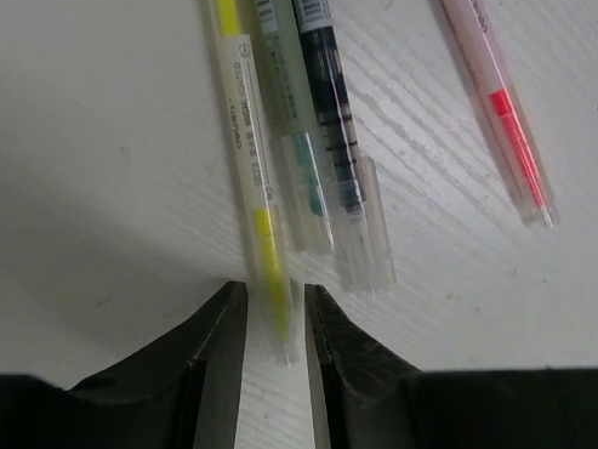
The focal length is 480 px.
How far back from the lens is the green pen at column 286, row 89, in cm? 13.7 cm.
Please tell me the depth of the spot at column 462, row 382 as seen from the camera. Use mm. 34 mm.
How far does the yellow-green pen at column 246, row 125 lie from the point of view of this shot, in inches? 5.5 in.
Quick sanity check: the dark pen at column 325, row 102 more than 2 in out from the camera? Yes.
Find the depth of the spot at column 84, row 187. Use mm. 133 mm.
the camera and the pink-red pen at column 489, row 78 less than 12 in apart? Yes.
